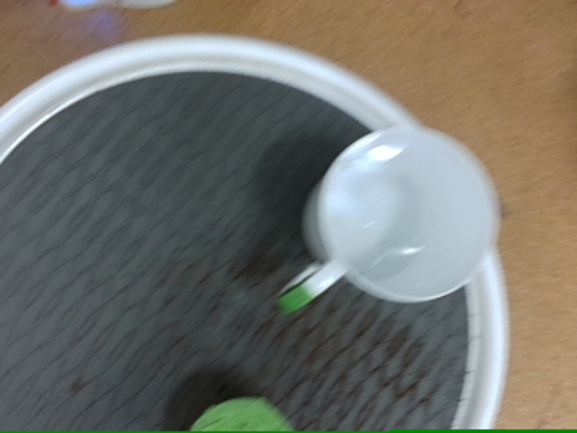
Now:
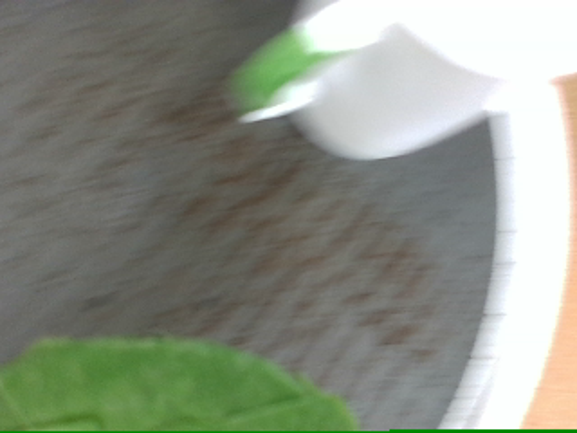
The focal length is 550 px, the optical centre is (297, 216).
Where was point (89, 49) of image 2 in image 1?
[191, 238]
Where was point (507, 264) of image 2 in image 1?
[476, 337]
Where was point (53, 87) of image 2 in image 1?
[174, 267]
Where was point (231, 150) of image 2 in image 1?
[284, 286]
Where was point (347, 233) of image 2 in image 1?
[365, 328]
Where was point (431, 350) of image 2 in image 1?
[428, 398]
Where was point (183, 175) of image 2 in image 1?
[256, 308]
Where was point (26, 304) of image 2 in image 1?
[178, 400]
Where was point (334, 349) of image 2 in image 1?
[363, 404]
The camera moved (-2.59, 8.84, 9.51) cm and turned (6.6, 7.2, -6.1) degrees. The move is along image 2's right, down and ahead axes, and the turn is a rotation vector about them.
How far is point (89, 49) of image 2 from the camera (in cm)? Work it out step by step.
Match in image 1: (191, 238)
Lens distortion: small
Corrected for the turn = (191, 238) rotated by (-6.6, -7.2, 6.1) degrees = (110, 288)
Disparity in y = 288 - 49 = 239 px
Pixels from centre = 288 - 216 = 72 px
Depth = (focal length * move down - pixels from centre * move ahead) / disparity = (550 * 8.84 - 72 * 9.51) / 239 = (4862 - 684.72) / 239 = 4177.28 / 239 = 17.5 cm
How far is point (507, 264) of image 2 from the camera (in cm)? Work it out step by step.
Match in image 1: (476, 337)
Lens distortion: small
Corrected for the turn = (476, 337) rotated by (-6.6, -7.2, 6.1) degrees = (390, 415)
Disparity in y = 415 - 264 = 151 px
Pixels from centre = 415 - 216 = 199 px
Depth = (focal length * move down - pixels from centre * move ahead) / disparity = (550 * 8.84 - 199 * 9.51) / 151 = (4862 - 1892.49) / 151 = 2969.51 / 151 = 19.7 cm
